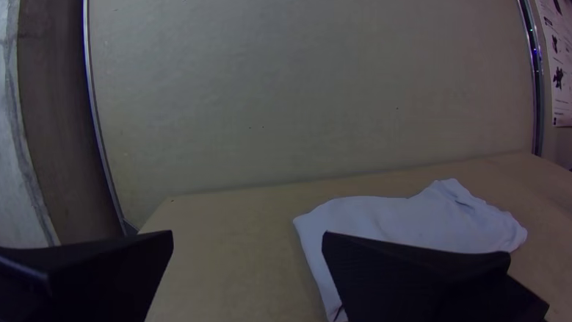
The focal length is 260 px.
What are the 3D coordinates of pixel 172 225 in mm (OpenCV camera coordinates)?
(-189, 109, 389)

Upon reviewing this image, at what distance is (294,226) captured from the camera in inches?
14.66

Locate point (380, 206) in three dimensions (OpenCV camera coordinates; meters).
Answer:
(0.144, 0.065, 0.359)

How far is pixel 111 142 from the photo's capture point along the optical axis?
0.53 meters

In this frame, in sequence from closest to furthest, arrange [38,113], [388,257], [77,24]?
[388,257]
[38,113]
[77,24]

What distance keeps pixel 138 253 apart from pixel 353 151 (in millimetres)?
571

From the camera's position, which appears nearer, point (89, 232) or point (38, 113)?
point (38, 113)

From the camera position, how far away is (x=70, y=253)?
0.04m

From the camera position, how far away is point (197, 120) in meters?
0.54

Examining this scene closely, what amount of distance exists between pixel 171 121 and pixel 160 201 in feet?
0.69

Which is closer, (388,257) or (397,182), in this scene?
(388,257)

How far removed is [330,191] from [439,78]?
1.445 ft

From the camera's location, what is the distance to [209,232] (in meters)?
0.36

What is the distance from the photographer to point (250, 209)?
0.43m

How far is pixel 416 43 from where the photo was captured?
1.766 feet

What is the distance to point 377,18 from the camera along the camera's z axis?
0.52 m

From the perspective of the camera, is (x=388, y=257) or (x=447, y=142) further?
(x=447, y=142)

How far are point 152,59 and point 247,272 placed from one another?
0.50m

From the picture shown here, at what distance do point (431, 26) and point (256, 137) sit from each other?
0.56 m

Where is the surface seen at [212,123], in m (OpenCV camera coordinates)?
(-0.162, -0.084, 0.548)

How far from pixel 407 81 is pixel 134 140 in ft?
2.26

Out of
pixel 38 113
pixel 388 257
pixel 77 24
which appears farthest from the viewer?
pixel 77 24

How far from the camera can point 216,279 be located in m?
0.26
